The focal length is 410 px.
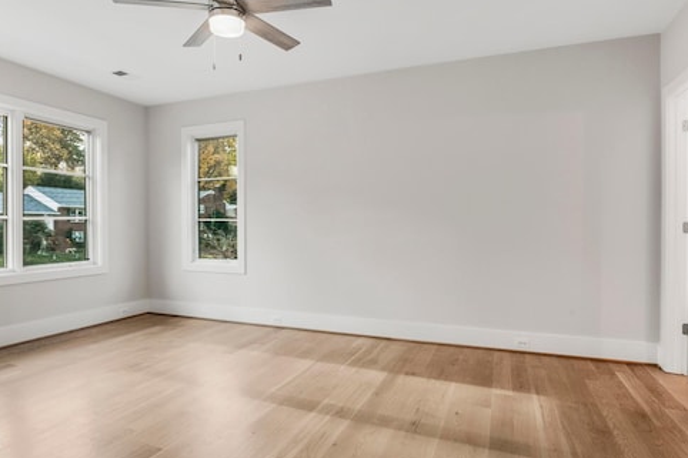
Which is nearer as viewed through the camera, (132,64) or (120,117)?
(132,64)

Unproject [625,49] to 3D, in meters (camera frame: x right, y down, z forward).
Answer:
(2.50, -1.61, 3.89)

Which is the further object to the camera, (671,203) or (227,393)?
(671,203)

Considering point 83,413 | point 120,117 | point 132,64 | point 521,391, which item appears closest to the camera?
point 83,413

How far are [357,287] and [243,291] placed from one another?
1.53 meters

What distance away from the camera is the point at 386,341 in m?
4.46

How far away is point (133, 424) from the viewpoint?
246 centimetres

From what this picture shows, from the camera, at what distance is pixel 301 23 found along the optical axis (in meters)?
3.34

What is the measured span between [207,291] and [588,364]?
4258 millimetres

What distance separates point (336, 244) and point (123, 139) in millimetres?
3266

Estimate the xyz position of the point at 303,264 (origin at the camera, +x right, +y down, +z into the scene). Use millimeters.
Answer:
(-507, 426, 4896)

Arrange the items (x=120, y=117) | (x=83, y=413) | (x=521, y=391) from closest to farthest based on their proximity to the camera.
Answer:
(x=83, y=413) < (x=521, y=391) < (x=120, y=117)

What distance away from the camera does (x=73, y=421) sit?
2.46m

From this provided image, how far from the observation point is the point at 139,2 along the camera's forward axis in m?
2.29

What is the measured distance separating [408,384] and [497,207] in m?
1.98

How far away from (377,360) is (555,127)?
2.76 metres

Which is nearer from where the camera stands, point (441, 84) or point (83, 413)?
point (83, 413)

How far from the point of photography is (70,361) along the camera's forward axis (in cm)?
353

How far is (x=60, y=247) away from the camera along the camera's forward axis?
4.61 metres

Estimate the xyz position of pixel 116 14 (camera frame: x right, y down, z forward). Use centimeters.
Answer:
(-181, -170, 307)

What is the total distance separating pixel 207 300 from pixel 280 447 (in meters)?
3.41

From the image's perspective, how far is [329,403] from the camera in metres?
2.89

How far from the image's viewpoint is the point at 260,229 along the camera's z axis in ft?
16.7
